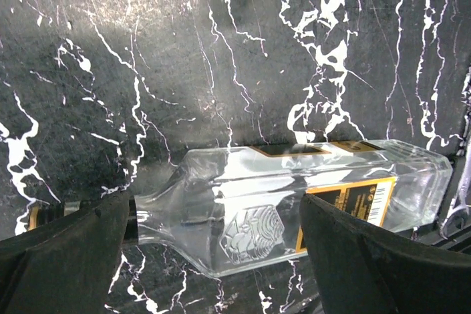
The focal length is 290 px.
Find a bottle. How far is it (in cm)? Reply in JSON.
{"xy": [221, 214], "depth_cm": 15.1}
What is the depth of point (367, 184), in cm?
18.2
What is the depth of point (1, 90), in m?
0.153
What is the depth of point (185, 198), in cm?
15.4
